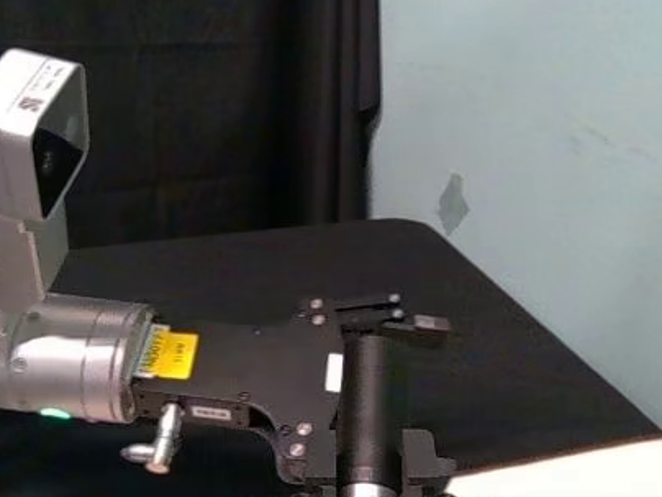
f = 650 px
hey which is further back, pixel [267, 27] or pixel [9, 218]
Pixel [267, 27].
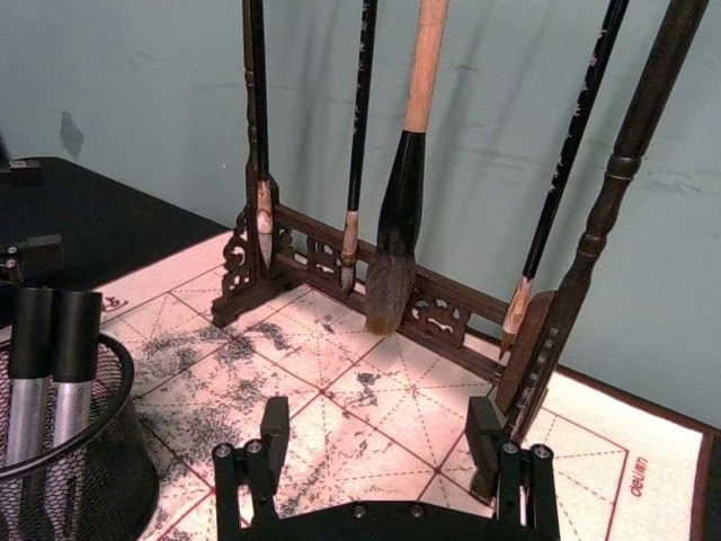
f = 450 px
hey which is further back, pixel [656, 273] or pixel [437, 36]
Pixel [656, 273].
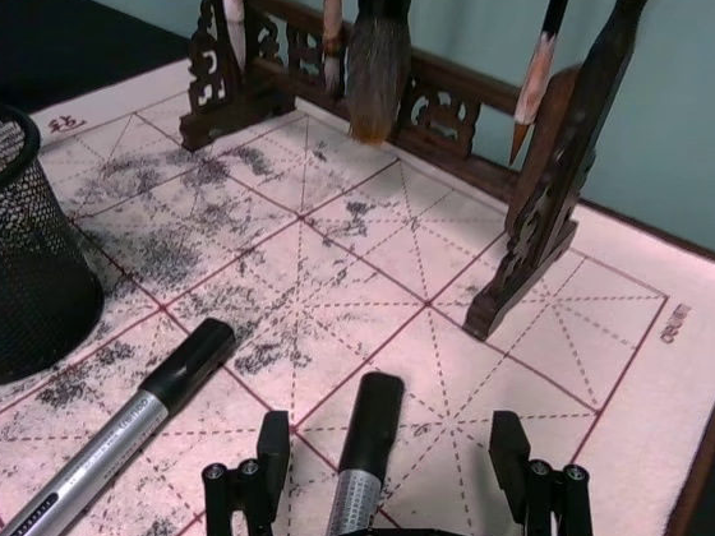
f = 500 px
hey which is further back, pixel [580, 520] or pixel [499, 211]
Pixel [499, 211].
